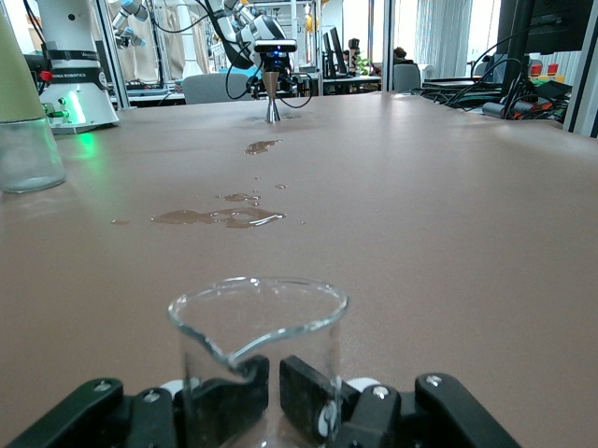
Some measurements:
Is the point at 374,258 located more distant from the camera compared to the point at 376,399?

Yes.

Is the point at 203,381 located more distant from the camera compared to the point at 10,153?

No.

Is the point at 39,235 located more distant from the camera compared to the point at 80,266?

Yes.

Depth reading at the point at 356,237 (centimetres)?

About 28.6cm.

